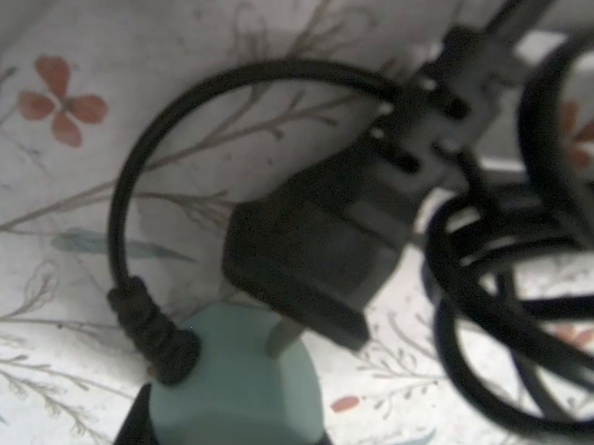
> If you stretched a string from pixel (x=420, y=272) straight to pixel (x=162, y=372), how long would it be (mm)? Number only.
55
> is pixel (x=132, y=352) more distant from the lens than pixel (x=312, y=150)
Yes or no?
yes
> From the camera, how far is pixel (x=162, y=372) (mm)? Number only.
68
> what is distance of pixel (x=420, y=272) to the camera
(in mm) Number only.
83
